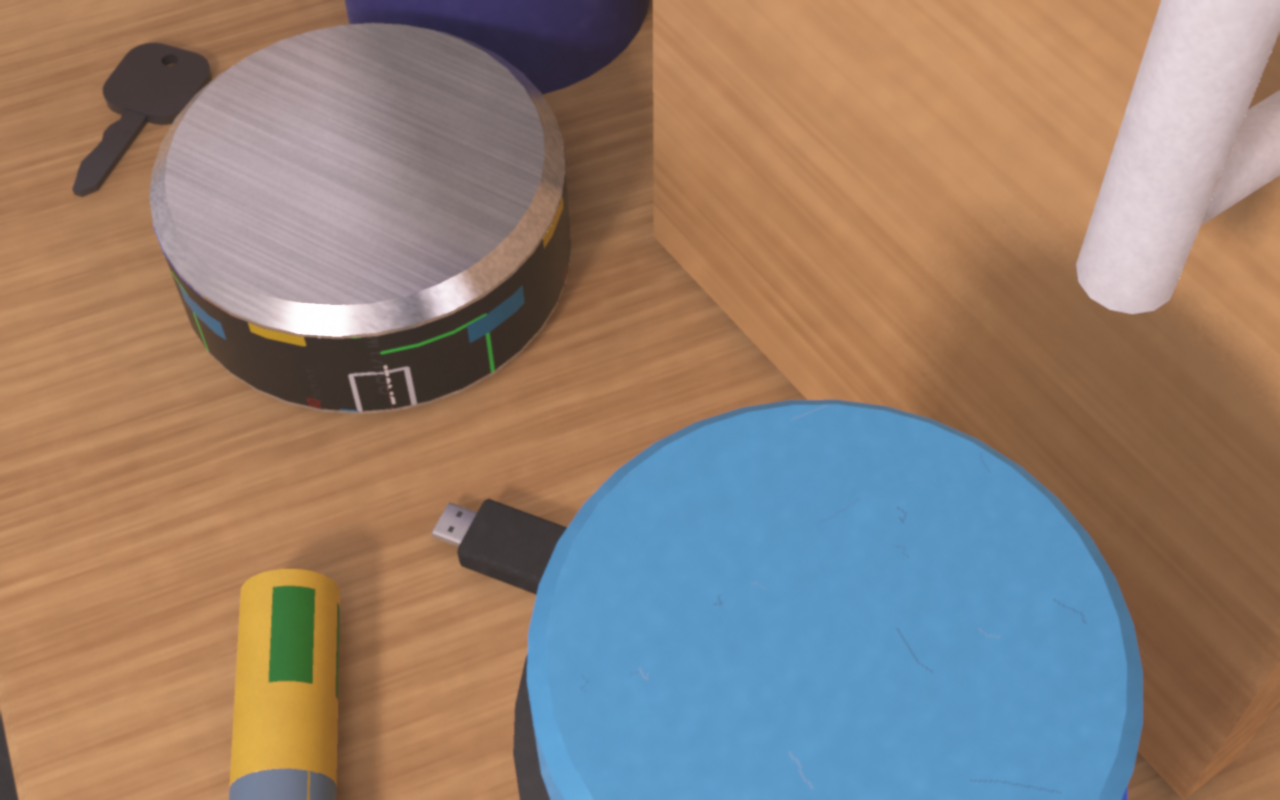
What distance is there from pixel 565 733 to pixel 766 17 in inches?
6.33

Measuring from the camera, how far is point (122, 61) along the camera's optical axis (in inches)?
16.00

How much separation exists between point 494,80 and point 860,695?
0.22 meters

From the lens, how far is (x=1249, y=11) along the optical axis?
0.15m

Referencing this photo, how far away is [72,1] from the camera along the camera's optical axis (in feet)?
1.39

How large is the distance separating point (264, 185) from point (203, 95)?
30 mm

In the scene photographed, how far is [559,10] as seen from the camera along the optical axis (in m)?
0.38

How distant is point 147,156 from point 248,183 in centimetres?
6.4

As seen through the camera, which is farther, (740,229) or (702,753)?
(740,229)

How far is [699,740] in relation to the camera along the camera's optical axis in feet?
0.52

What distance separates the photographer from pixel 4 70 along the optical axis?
1.343 ft

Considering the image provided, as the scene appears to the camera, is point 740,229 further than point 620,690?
Yes

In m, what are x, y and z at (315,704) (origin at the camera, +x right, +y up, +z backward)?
(-0.057, -0.054, -0.298)

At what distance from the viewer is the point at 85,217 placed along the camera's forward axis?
38.3 centimetres

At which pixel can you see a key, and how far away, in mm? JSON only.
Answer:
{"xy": [141, 103], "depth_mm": 398}

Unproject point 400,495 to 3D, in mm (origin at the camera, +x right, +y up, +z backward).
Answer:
(-48, -19, -341)

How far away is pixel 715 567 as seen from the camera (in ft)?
0.56

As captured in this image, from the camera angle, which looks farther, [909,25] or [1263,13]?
[909,25]
